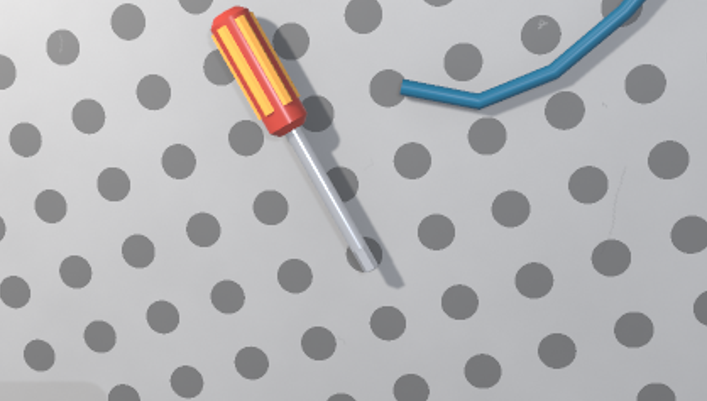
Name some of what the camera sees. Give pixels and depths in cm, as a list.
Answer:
- screwdriver (279, 109): 39.1 cm

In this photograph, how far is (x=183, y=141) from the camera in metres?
0.414

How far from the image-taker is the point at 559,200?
40.6 cm

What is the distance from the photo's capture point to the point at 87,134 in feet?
1.367

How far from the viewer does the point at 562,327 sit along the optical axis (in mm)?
413

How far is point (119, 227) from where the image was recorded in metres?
0.422
